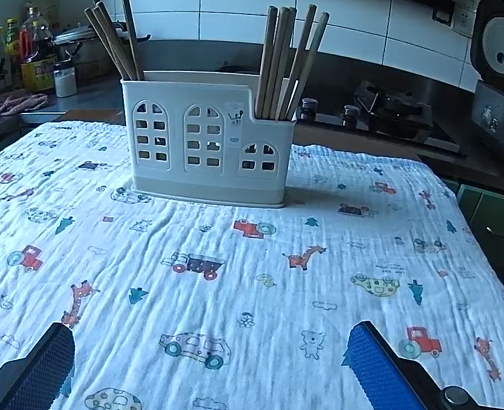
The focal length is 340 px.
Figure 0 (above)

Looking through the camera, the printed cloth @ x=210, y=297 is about 27.7 centimeters away.
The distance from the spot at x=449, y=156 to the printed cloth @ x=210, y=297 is 72.5 centimeters.
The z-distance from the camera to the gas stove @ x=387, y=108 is 88.3 centimeters.
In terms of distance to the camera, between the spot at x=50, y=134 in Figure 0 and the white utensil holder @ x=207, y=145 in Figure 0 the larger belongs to the spot at x=50, y=134 in Figure 0.
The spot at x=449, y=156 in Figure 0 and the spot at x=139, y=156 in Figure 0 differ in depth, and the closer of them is the spot at x=139, y=156 in Figure 0.
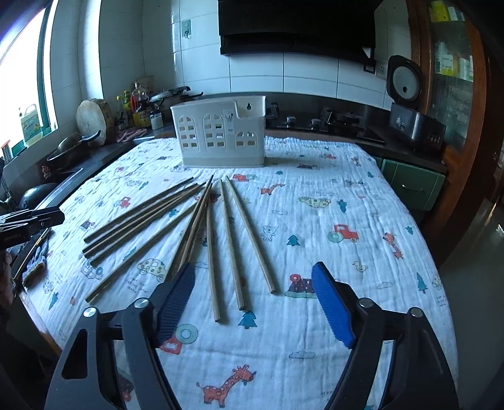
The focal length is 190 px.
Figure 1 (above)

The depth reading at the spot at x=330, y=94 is 93.9 centimeters.
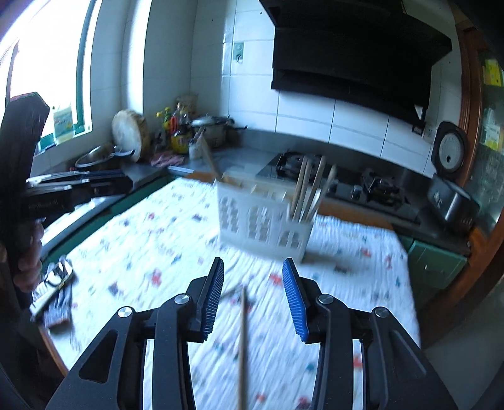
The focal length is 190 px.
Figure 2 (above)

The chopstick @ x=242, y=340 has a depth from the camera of 24.3 centimeters.
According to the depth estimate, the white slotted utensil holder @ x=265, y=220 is 34.9 centimeters from the camera.
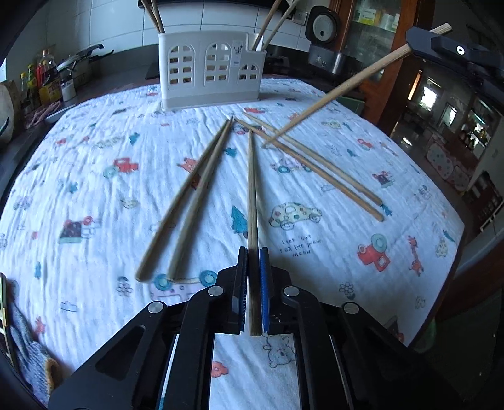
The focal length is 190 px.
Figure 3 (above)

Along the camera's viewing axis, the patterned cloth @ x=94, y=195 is 15.0 centimeters out.
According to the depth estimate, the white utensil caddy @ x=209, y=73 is 26.8 centimeters from the camera.
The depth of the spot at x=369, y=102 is 88.4 centimeters.
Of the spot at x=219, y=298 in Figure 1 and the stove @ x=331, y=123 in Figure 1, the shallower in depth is the spot at x=219, y=298 in Figure 1.
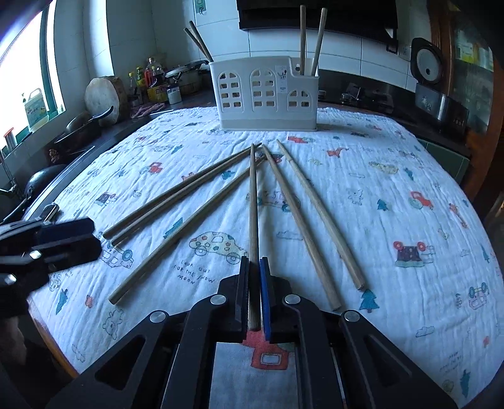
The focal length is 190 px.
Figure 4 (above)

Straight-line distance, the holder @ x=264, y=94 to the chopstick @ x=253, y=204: 23.4 centimeters.
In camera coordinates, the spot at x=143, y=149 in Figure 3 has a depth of 20.6 centimeters.
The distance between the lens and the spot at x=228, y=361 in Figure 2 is 21.5 centimeters.
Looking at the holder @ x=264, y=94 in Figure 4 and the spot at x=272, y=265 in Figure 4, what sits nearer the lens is the spot at x=272, y=265 in Figure 4.
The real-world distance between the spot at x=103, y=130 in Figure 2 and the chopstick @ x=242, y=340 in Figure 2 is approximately 130.6 centimeters.
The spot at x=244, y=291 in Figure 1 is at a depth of 18.3 centimeters.
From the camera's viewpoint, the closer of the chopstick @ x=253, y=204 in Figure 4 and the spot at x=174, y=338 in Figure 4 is the spot at x=174, y=338 in Figure 4.
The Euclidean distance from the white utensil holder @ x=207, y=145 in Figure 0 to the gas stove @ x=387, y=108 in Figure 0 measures 70.4 centimeters.
